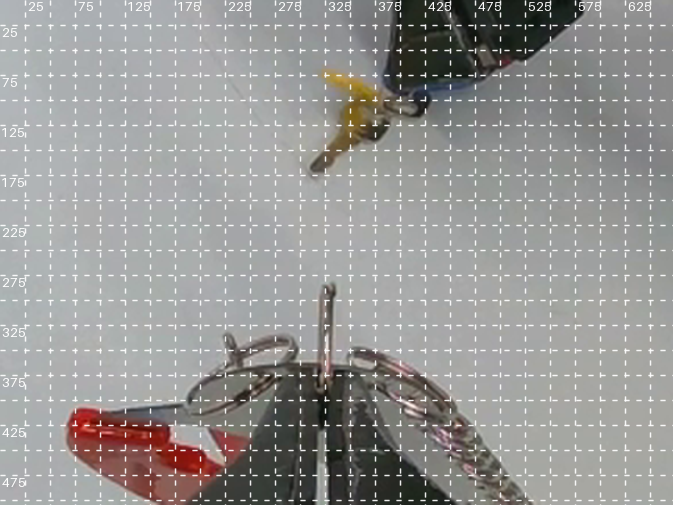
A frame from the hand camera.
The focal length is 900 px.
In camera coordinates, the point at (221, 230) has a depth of 0.436 meters.
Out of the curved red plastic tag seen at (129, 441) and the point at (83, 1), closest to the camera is the curved red plastic tag seen at (129, 441).
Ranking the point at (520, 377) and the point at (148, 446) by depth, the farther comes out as the point at (520, 377).
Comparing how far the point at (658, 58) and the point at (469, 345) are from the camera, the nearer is the point at (469, 345).
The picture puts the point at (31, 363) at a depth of 0.410 meters.
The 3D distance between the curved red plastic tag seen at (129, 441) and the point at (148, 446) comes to 0.004 meters.
